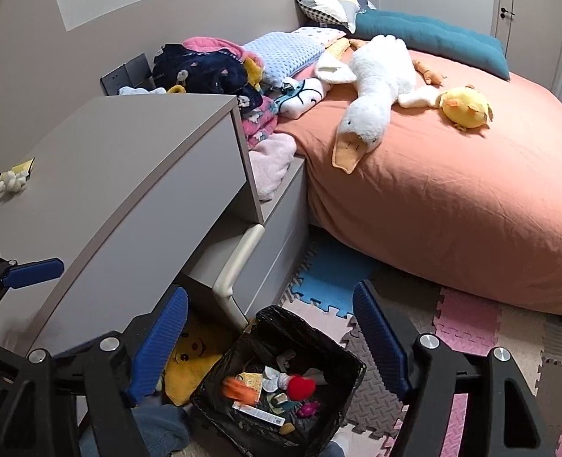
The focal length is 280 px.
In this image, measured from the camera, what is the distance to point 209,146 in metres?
0.39

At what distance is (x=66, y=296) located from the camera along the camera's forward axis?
0.22m

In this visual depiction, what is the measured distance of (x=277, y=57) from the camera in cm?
82.5

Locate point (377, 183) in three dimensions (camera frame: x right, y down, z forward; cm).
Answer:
(27.0, -12.4, 72.6)

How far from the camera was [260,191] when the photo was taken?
0.66 metres

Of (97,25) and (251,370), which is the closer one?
(97,25)

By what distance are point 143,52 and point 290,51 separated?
52.7 cm

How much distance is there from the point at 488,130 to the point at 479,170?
29.6 cm

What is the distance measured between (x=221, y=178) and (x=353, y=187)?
0.45 metres

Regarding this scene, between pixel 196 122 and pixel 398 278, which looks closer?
pixel 196 122

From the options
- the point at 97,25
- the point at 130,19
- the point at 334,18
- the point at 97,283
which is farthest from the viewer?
the point at 334,18

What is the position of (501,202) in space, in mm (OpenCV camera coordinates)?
(629, -65, 595)

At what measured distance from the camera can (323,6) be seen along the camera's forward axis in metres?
1.28

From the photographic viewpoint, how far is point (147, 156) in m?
0.32

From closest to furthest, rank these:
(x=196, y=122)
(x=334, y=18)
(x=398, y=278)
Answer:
(x=196, y=122) < (x=398, y=278) < (x=334, y=18)

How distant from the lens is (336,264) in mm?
1036

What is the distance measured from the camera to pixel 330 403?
689 millimetres

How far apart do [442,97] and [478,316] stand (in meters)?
0.83

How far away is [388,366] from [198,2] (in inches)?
44.61

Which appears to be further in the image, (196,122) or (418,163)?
(418,163)

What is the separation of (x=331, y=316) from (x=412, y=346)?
89.9cm

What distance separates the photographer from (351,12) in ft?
4.35

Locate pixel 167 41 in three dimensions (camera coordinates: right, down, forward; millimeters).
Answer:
(-372, -617, 698)
